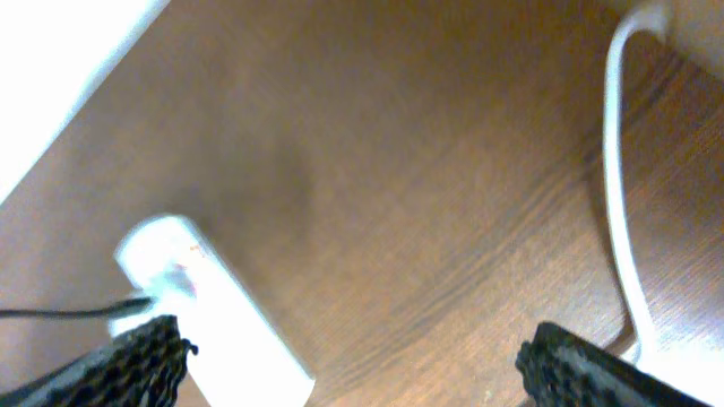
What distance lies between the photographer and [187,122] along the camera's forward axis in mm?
366

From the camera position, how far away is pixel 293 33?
0.347m

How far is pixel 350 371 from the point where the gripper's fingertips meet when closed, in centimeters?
22.0

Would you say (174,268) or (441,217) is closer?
(441,217)

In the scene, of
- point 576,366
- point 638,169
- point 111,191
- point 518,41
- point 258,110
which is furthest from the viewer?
point 111,191

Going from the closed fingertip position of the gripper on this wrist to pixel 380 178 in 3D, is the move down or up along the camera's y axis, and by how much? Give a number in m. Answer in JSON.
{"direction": "up", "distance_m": 0.055}

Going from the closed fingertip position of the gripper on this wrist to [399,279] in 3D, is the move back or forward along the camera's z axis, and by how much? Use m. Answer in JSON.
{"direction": "forward", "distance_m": 0.195}

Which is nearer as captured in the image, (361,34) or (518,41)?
(518,41)

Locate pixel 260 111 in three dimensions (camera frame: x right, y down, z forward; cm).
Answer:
(-9.2, -8.5, 34.5)

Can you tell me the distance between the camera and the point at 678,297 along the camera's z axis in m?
0.240

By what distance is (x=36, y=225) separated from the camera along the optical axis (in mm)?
402

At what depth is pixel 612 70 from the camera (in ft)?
0.876

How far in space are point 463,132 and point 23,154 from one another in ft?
1.537

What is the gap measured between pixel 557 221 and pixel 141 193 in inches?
14.90

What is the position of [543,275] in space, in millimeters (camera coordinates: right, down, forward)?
(133, 53, 262)

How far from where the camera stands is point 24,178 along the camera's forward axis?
0.417 metres

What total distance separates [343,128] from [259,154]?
0.083 meters

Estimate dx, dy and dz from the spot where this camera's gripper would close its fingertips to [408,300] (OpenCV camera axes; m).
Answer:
(0.039, 0.041, 0.191)

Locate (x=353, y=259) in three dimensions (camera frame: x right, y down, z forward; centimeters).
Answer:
(-0.4, 4.7, 30.2)

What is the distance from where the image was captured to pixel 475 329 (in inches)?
10.62

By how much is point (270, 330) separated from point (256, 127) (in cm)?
18.3

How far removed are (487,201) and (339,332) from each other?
0.512ft

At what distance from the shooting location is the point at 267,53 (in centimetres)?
35.1

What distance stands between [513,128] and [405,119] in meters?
0.084

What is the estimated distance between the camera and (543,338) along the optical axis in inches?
3.53

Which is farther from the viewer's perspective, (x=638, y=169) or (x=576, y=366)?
(x=638, y=169)

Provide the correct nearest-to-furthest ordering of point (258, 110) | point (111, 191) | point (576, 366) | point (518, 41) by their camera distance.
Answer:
point (576, 366)
point (518, 41)
point (258, 110)
point (111, 191)
